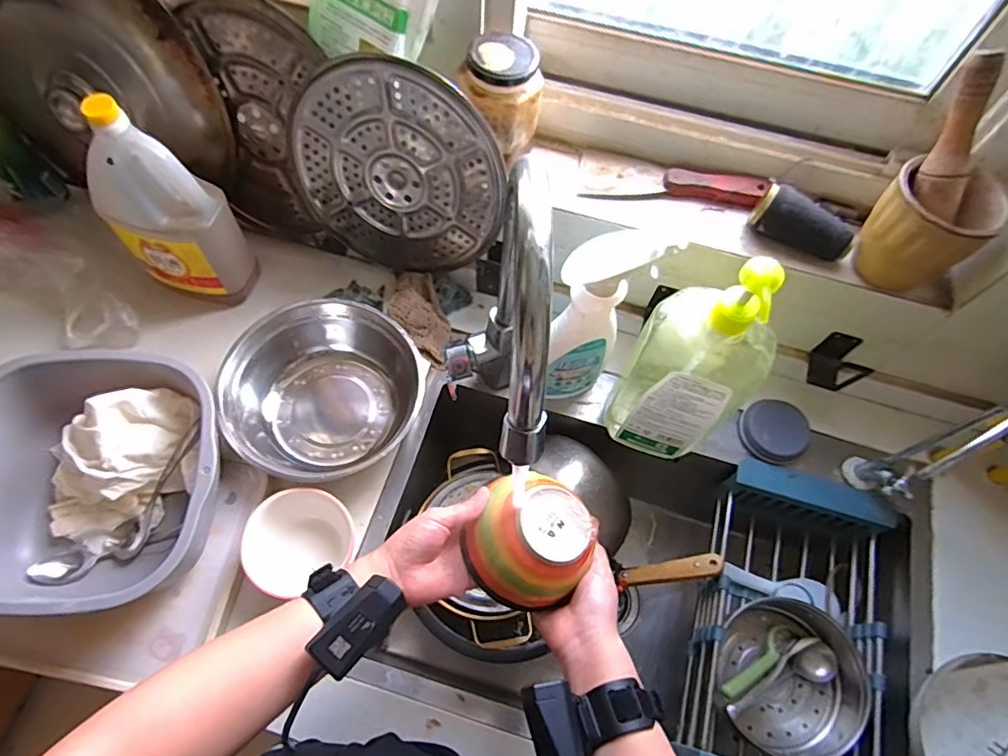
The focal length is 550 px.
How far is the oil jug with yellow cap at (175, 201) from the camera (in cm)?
62.9
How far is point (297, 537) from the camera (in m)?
0.570
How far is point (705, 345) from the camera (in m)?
0.521
